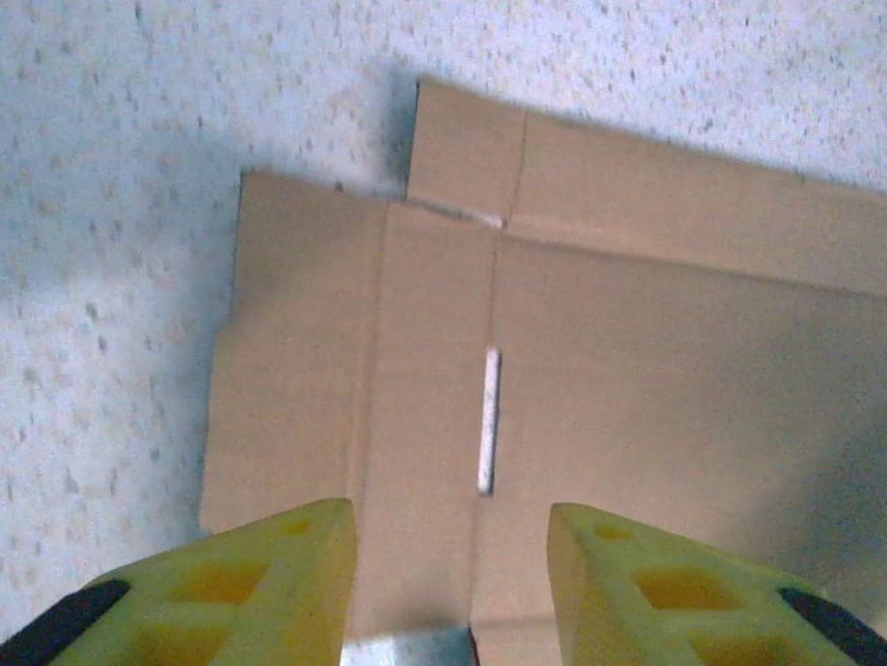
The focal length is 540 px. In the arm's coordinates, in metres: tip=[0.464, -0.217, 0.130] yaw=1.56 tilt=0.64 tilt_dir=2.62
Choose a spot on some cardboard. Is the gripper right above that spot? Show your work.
Cardboard: at (682, 304)
Spot straight below the gripper: (348, 444)
Offset right in the image: about 0.154 m
Offset up in the image: about 0.059 m
Image right, in the arm's axes = (cos(yaw), sin(yaw)) = (cos(1.56), sin(1.56)) = (0.011, 1.000)
Image up, in the arm's axes = (-sin(yaw), cos(yaw)) = (-1.000, 0.011)
Move = offset right * image right + offset up * image up = 0.154 * (0.011, 1.000) + 0.059 * (-1.000, 0.011) = (-0.057, 0.155) m
Goal = tip + move = (0.464, -0.217) + (-0.057, 0.155) = (0.407, -0.062) m
Distance to move = sqrt((-0.057)^2 + 0.155^2) = 0.165 m
Lined up (within 0.02 m)? 0.165 >= 0.02, so no
